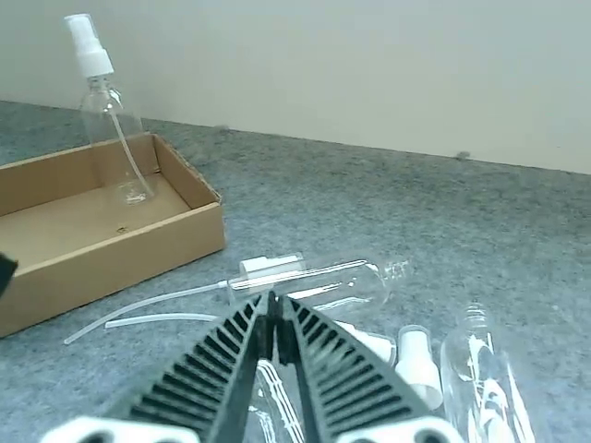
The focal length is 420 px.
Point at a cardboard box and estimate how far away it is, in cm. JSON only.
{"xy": [140, 244], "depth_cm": 26.8}
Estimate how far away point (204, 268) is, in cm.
29.8
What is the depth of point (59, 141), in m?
0.470
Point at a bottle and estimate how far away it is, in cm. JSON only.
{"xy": [109, 120], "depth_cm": 32.1}
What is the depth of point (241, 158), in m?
0.432
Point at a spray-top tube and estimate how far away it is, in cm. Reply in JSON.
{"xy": [93, 59], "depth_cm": 29.7}
